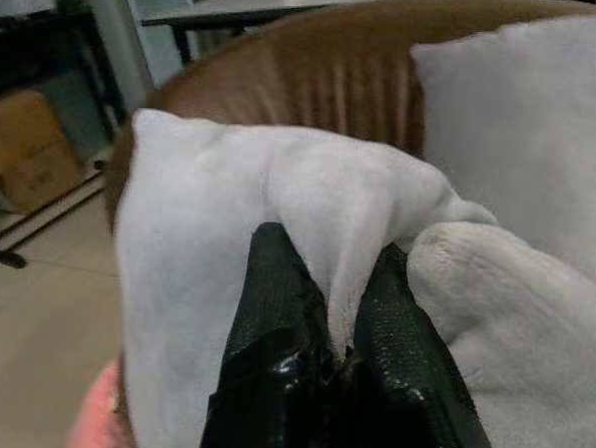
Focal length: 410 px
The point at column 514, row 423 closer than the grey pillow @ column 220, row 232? yep
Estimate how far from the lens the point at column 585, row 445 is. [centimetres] 6.8 centimetres
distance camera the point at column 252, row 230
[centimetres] 10.3 centimetres
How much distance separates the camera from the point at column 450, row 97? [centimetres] 51.9 centimetres
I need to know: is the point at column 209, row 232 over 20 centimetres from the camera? nope
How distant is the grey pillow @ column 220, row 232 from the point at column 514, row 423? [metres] 0.077 metres
